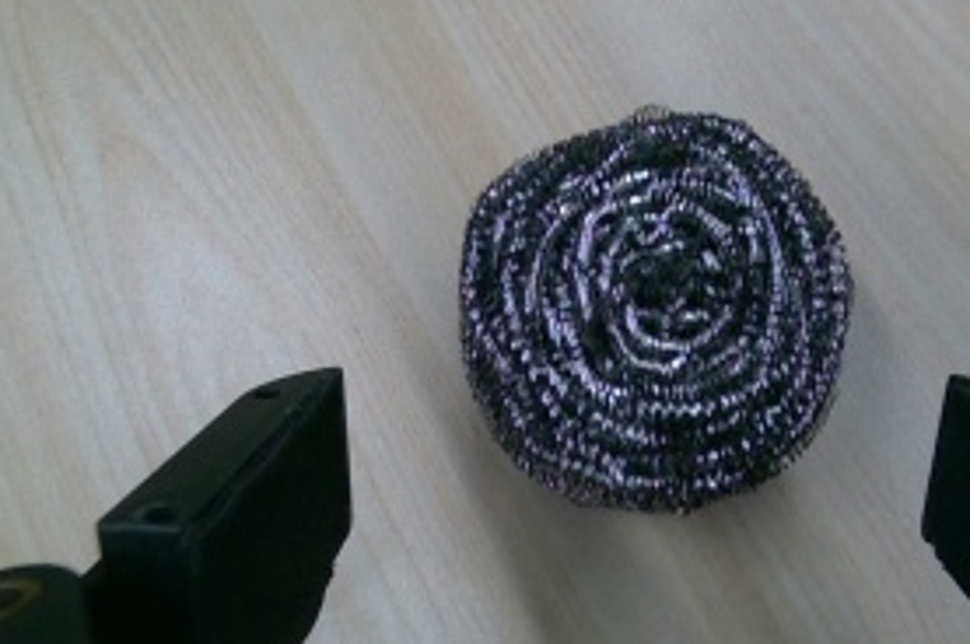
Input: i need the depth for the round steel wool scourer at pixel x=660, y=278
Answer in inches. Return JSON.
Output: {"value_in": 4.0}
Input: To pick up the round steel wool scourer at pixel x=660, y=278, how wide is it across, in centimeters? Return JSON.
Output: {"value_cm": 5.6}
